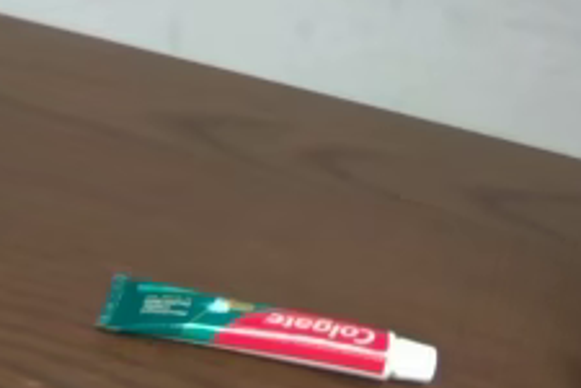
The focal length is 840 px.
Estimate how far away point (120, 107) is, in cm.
53.1
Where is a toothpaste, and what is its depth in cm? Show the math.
Pixel: (163, 311)
Edges: (105, 300), (434, 368)
Size in pixels = √((434 − 105)² + (368 − 300)²) = 336 px
Actual size ≈ 14.7 cm
Depth = focal length × actual size ÷ size in pixels = 840 × 14.7 ÷ 336 = 36.8 cm
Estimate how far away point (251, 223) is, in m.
0.456
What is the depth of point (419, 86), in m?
0.618
